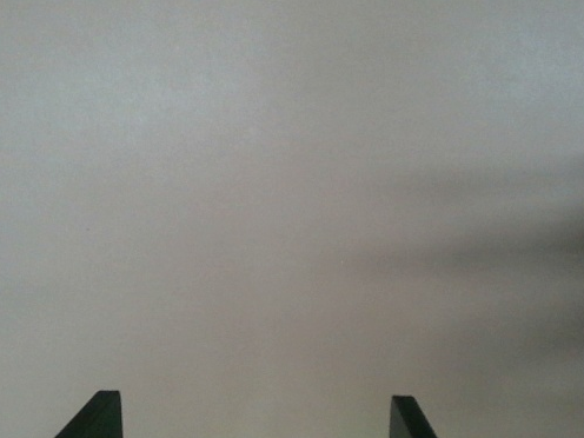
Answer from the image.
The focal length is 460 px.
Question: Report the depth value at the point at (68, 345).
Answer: around 663 mm

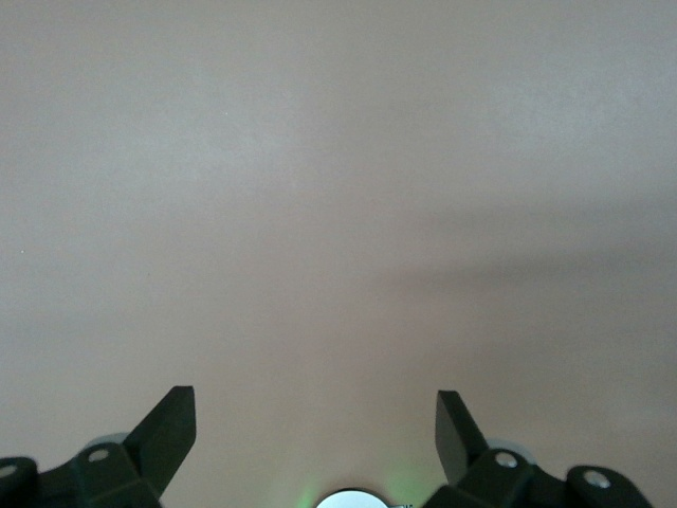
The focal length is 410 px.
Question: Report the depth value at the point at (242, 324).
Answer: around 647 mm

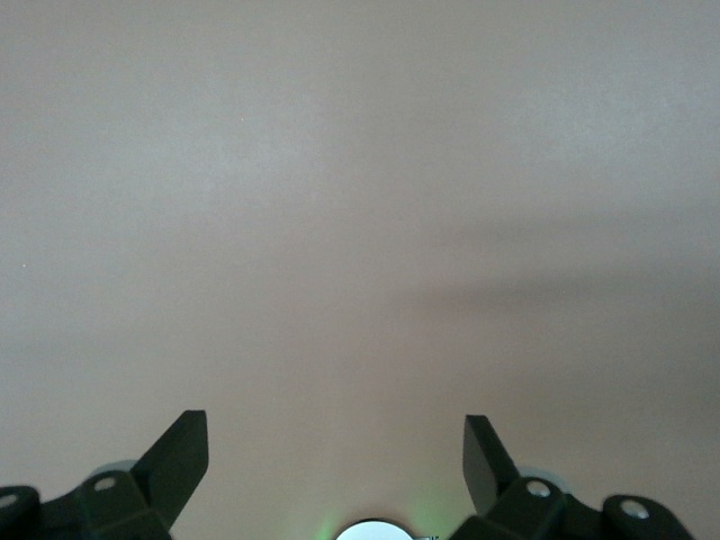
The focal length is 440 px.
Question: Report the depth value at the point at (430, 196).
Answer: around 599 mm

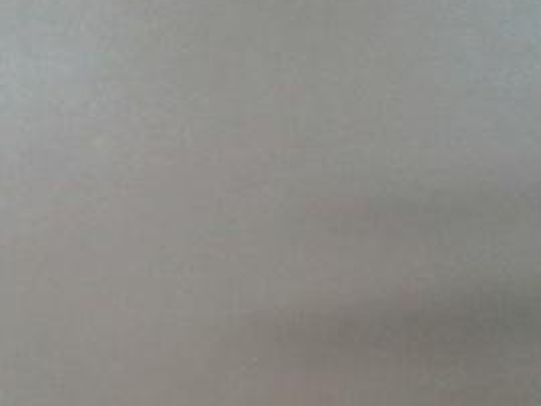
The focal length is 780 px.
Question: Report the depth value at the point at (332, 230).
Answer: around 622 mm

